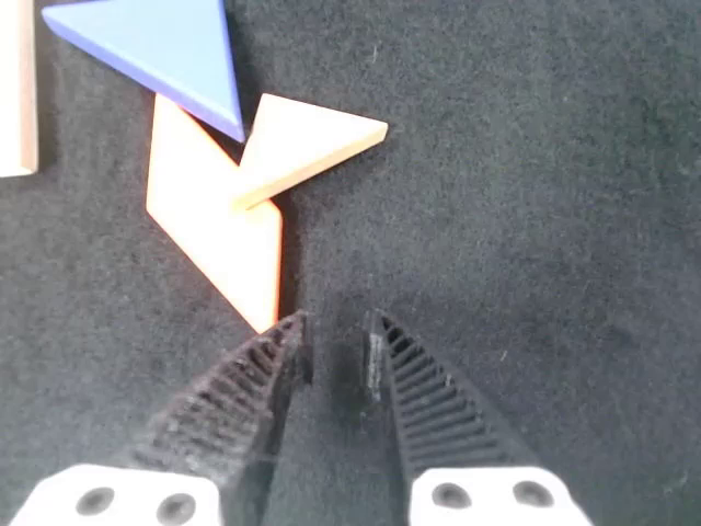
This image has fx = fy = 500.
How far away does the orange parallelogram at pixel (214, 215) sit from the point where this was shot? Answer in inches. Format: JSON
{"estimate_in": 5.1}

Report the depth value at the point at (133, 171). Answer in inches. Format: JSON
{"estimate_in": 5.4}

Who's farther from the camera here, the point at (308, 506) or the point at (418, 373)? Format: JSON
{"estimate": "point at (308, 506)"}

What distance separates the point at (54, 432) from the camera? Answer in inches. Format: JSON
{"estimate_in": 5.2}

How far is the orange parallelogram at pixel (214, 215) away from the point at (418, 373)? Answer in inches. Format: JSON
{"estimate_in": 2.6}

Need depth of the point at (228, 157) from the camera. Answer in inches. Format: JSON
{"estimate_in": 5.1}

Please determine how far apart the point at (228, 157) and the point at (308, 506) are. Answer in inches. Format: JSON
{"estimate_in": 3.7}

